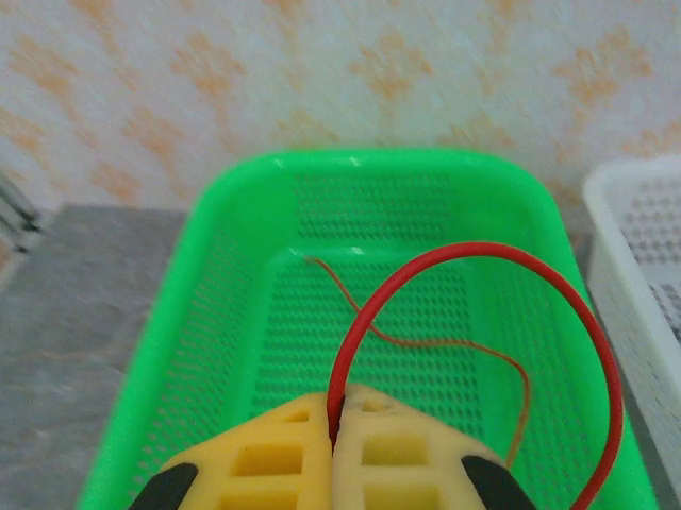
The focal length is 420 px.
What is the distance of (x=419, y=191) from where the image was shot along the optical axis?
0.352m

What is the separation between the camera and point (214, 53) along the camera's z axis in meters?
0.313

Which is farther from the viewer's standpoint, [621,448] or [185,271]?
[185,271]

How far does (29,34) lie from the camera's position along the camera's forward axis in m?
0.321

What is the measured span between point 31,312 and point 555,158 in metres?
0.487

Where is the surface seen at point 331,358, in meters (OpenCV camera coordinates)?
(-0.003, 0.082, 0.333)

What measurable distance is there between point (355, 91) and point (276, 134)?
0.082 meters

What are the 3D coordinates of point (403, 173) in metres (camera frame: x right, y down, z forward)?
(0.056, -0.067, 0.342)

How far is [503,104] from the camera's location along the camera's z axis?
0.312m

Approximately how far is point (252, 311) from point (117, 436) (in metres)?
0.153

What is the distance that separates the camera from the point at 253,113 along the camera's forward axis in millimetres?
349

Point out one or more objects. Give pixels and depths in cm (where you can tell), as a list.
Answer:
- finer red wire (426, 342)
- green perforated plastic basket (202, 287): 29.5 cm
- red cable (479, 250)

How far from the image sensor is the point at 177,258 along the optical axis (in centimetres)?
28.7

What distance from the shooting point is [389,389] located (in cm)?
31.4

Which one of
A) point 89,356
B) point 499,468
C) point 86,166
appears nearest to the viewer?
point 499,468

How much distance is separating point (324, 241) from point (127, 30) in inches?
8.97

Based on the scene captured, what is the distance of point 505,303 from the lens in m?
0.316
